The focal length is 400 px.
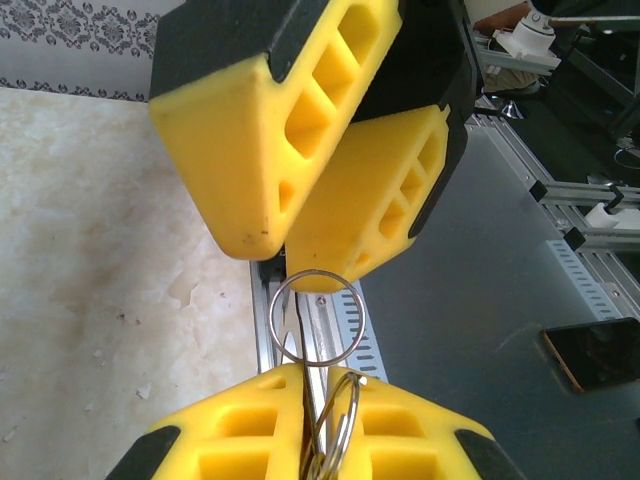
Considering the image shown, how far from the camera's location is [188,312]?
15.72 inches

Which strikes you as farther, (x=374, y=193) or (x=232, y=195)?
(x=374, y=193)

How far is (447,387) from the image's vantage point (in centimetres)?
40.8

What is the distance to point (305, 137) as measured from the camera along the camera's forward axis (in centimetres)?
8.1

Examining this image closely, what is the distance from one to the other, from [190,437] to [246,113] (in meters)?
0.054

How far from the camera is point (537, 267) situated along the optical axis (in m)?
0.568

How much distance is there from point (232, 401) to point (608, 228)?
2.511ft

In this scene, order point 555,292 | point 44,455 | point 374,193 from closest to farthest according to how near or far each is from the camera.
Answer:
point 374,193, point 44,455, point 555,292

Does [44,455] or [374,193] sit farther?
[44,455]

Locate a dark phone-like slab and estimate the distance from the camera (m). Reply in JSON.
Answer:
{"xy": [600, 351], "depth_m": 0.486}

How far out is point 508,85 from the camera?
4.082 feet

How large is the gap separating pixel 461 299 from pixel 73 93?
694 millimetres

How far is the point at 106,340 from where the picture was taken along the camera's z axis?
1.187ft

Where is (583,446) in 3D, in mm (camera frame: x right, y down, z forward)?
(278, 209, 401)

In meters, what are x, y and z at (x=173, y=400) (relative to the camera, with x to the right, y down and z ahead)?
(-0.122, 0.137, 0.341)

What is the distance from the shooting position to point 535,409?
41.6 cm

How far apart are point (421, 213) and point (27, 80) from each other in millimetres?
751

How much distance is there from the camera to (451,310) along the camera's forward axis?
1.563 ft
